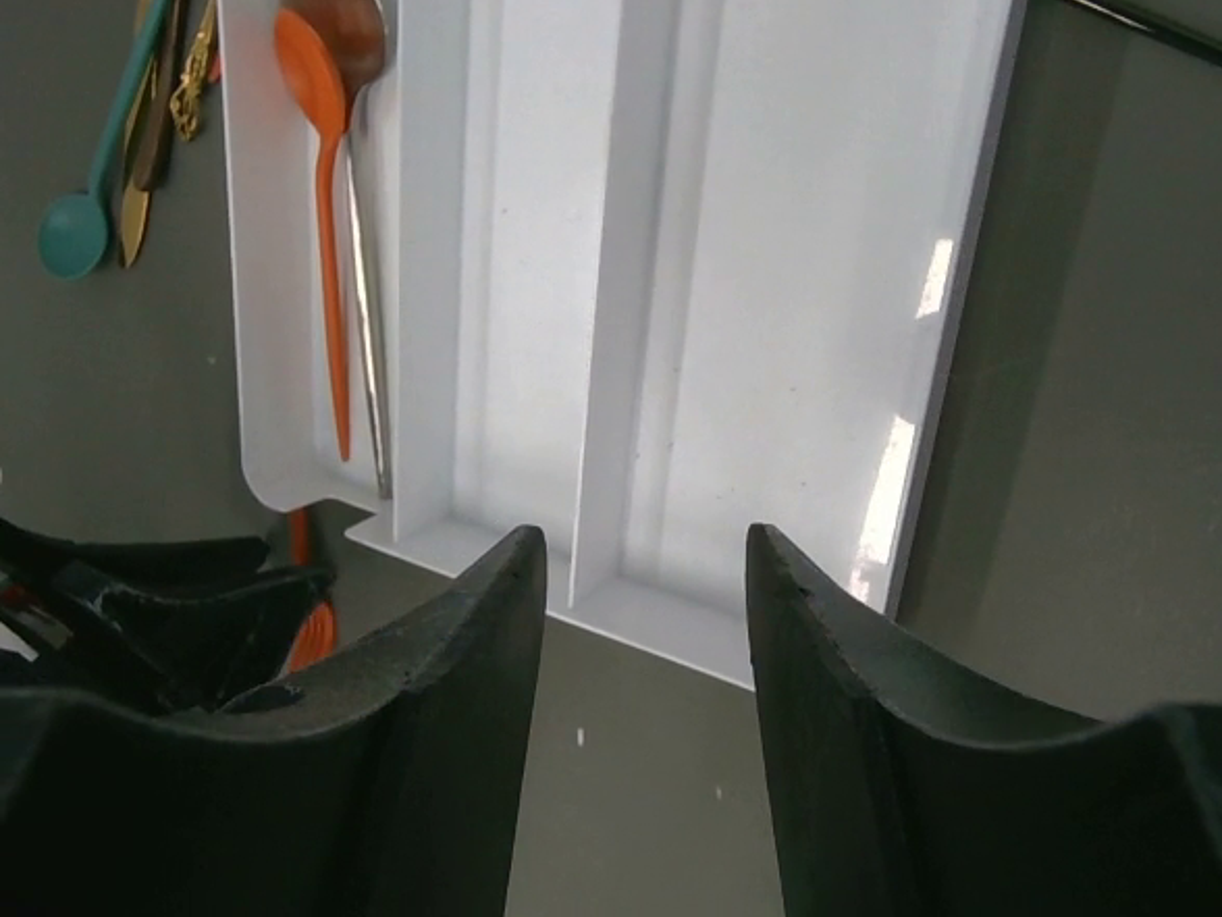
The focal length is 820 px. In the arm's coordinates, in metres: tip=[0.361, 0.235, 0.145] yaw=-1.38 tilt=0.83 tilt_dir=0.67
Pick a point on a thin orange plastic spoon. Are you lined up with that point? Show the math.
Thin orange plastic spoon: at (312, 75)
Going straight down, the gripper lands at: (826, 441)
Offset right in the image ≈ -0.182 m
Offset up in the image ≈ 0.123 m
Image right, in the arm's axes = (cos(yaw), sin(yaw)) = (cos(-1.38), sin(-1.38)) = (0.190, -0.982)
Image up, in the arm's axes = (-sin(yaw), cos(yaw)) = (0.982, 0.190)
Move = offset right × image right + offset up × image up = -0.182 × (0.190, -0.982) + 0.123 × (0.982, 0.190) = (0.086, 0.202) m
Target = tip + move = (0.361, 0.235) + (0.086, 0.202) = (0.447, 0.437) m
Length of the move = √(0.086² + 0.202²) = 0.220 m
Lined up (within 0.02 m)? 0.220 ≥ 0.02, so no
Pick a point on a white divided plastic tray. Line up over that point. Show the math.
White divided plastic tray: at (676, 163)
Going straight down, the gripper lands at: (826, 441)
Offset right in the image ≈ -0.049 m
Offset up in the image ≈ 0.087 m
Image right, in the arm's axes = (cos(yaw), sin(yaw)) = (cos(-1.38), sin(-1.38)) = (0.190, -0.982)
Image up, in the arm's axes = (-sin(yaw), cos(yaw)) = (0.982, 0.190)
Move = offset right × image right + offset up × image up = -0.049 × (0.190, -0.982) + 0.087 × (0.982, 0.190) = (0.076, 0.065) m
Target = tip + move = (0.361, 0.235) + (0.076, 0.065) = (0.437, 0.300) m
Length of the move = √(0.076² + 0.065²) = 0.100 m
Already lined up (within 0.02 m)? 0.100 ≥ 0.02, so no
